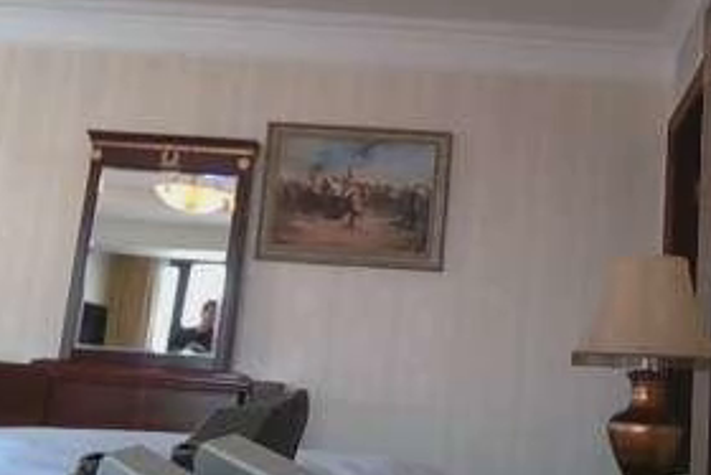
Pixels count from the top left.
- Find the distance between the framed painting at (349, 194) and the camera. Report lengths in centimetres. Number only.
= 424.1
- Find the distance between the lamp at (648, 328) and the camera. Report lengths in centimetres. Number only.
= 272.7
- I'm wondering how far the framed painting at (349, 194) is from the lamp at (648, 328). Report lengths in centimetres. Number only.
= 187.3
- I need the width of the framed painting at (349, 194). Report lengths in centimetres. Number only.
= 77.0
